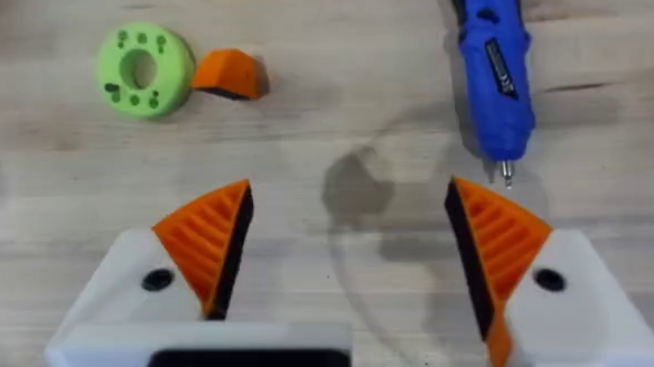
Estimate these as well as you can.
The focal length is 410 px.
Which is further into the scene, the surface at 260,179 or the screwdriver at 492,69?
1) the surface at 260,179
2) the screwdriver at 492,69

1

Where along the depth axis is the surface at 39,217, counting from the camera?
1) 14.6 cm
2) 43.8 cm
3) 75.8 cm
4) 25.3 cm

2

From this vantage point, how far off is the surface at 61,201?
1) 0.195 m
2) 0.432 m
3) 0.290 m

2

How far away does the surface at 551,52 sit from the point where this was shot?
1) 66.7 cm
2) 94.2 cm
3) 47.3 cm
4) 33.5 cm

4

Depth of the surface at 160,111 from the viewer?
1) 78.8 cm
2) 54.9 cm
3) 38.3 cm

3

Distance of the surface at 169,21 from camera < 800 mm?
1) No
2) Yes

2

